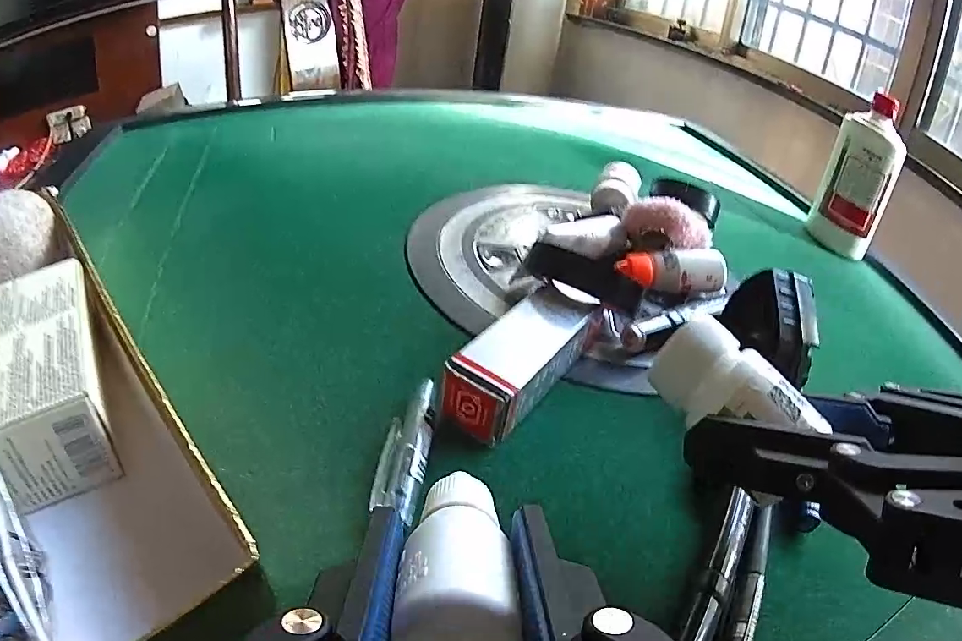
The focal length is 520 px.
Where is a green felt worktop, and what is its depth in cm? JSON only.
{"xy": [281, 261], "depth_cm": 28.0}
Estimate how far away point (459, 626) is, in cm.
9.1
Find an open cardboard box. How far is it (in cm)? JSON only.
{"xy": [171, 413], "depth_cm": 14.0}
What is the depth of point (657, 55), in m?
1.364
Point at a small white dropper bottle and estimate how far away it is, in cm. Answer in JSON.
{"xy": [454, 583], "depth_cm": 9.2}
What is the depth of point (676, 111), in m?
1.374
